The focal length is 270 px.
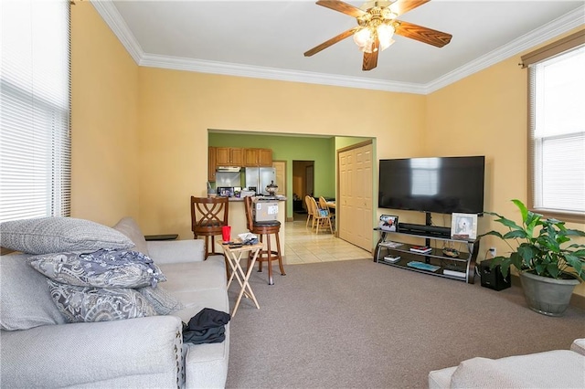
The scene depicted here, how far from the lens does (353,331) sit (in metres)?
2.28

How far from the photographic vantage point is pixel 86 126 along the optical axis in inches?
90.0

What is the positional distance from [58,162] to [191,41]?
2151 millimetres

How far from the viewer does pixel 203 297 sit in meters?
1.90

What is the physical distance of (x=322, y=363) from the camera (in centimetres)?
186

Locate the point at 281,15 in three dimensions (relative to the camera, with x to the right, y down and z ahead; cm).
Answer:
(-12, -183, 277)

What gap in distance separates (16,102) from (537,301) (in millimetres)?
4394

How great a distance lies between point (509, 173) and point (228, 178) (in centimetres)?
646

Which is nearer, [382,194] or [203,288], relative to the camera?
[203,288]

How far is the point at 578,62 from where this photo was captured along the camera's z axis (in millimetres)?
2799

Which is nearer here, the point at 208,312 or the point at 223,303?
the point at 208,312

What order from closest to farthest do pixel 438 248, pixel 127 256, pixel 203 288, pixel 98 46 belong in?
pixel 127 256 → pixel 203 288 → pixel 98 46 → pixel 438 248

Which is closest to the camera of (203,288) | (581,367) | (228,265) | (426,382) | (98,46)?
(581,367)

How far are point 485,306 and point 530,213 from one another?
1108 mm

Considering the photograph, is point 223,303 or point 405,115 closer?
point 223,303

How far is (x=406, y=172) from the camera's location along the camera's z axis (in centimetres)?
423

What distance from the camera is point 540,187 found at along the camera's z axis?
3.13 meters

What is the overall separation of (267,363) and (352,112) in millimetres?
3848

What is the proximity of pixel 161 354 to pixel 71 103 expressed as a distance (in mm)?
2054

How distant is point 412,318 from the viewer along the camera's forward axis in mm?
2518

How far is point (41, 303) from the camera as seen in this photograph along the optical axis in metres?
1.21

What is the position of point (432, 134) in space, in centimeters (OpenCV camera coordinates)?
(245, -105, 471)

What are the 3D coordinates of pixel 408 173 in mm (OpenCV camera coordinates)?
(1806, -335, 4207)
